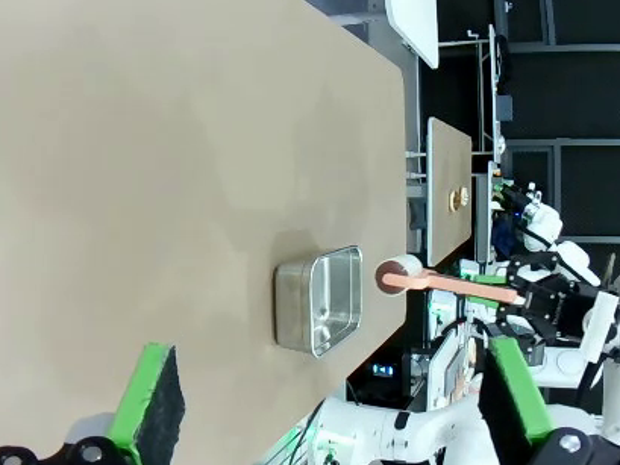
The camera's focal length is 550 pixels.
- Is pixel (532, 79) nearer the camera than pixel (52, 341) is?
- No
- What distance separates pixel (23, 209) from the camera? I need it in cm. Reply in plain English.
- Its depth is about 33.5 centimetres.
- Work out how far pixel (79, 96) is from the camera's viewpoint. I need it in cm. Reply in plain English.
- That's 37.6 centimetres.
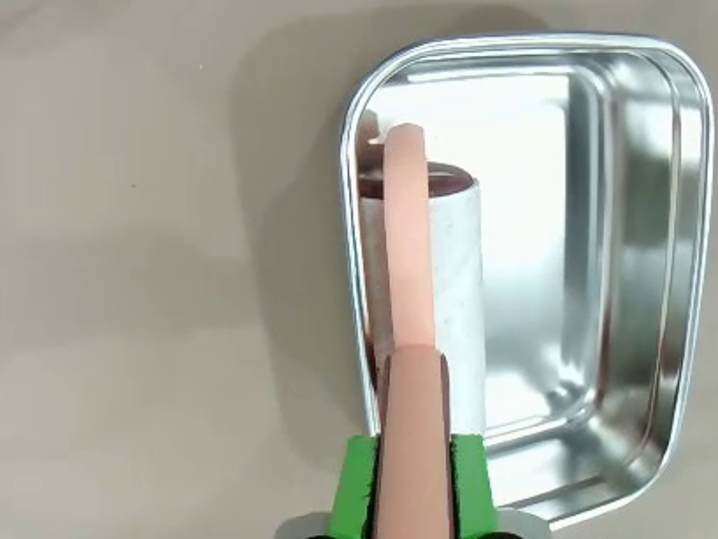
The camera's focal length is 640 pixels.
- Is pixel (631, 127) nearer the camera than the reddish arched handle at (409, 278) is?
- No
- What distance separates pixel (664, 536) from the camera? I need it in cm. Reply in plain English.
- Its depth is about 33.9 centimetres.
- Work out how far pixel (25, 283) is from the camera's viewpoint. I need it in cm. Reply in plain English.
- That's 21.4 centimetres.
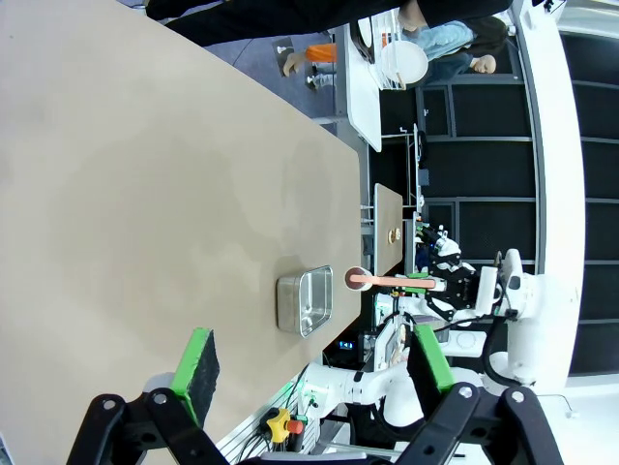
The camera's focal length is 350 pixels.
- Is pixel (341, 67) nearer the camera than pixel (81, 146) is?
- No
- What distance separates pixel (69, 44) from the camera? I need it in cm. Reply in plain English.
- Its depth is about 24.8 centimetres.
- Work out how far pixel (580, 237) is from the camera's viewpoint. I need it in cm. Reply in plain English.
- That's 342.6 centimetres.
